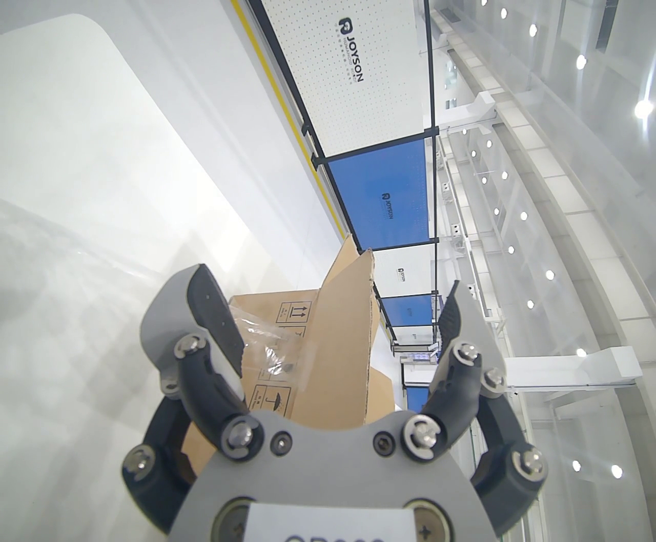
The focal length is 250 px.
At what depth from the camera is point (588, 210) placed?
6536mm

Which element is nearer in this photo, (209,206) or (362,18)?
(209,206)

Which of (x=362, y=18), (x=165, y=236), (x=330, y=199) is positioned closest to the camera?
(x=165, y=236)

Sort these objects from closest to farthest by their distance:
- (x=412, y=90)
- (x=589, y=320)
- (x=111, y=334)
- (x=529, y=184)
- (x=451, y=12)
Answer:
(x=111, y=334)
(x=412, y=90)
(x=589, y=320)
(x=529, y=184)
(x=451, y=12)

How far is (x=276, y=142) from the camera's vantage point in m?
1.774

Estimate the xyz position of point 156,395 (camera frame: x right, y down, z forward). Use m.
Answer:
(-0.208, 0.145, 0.273)

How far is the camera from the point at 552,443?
258.39 inches

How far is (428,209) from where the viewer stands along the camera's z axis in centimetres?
279.3

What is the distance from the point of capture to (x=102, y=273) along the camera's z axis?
9.35 inches

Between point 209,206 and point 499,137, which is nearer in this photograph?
point 209,206

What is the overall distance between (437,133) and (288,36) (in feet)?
4.530

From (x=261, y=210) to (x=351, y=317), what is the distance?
1434 mm

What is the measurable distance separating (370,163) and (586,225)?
25.794 ft

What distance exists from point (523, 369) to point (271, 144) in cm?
752.9

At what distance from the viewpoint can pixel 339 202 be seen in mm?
2836

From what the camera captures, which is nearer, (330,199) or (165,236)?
(165,236)

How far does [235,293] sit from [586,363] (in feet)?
27.571

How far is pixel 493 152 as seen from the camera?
8.855 meters

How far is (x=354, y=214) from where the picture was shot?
297.1 centimetres

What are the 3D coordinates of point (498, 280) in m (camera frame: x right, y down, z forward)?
(5.641, 0.332, 8.336)

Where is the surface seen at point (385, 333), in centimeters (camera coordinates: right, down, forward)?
(116.5, 144.0, 565.1)

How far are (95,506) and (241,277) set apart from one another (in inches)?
12.71

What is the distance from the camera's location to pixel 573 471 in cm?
587.8
